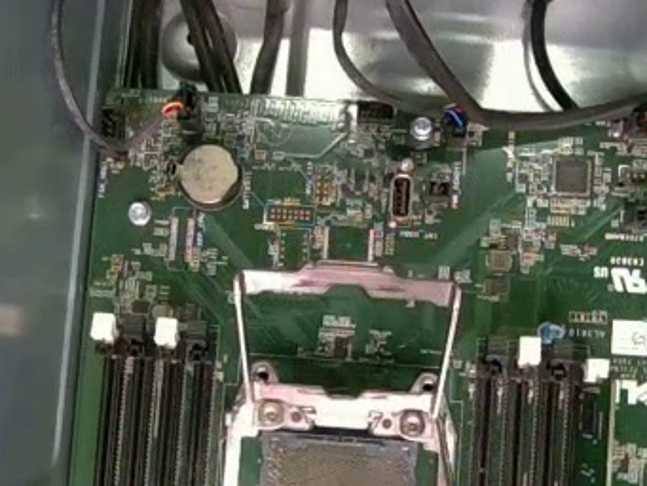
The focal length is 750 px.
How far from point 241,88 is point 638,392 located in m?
0.17

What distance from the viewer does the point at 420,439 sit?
0.24m

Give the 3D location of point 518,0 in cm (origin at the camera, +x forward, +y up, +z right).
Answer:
(27.9, 8.8, 7.1)

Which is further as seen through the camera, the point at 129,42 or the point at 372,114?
the point at 129,42

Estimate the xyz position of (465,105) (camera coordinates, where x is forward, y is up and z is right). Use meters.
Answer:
(0.233, 0.042, 0.044)

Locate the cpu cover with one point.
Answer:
(344,285)

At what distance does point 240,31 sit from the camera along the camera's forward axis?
0.941 ft

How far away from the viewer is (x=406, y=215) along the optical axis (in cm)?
24.8

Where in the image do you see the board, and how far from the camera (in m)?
(568, 242), 0.252 m

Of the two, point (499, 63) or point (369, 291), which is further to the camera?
point (499, 63)

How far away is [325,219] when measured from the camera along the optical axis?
257mm

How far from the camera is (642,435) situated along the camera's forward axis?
0.790ft

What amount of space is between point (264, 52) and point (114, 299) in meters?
0.10

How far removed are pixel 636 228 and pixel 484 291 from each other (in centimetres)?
5.5

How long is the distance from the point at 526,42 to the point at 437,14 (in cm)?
3.4

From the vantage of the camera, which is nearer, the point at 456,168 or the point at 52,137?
the point at 52,137

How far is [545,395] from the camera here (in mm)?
240

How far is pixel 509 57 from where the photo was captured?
0.905 feet

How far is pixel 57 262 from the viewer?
242 mm
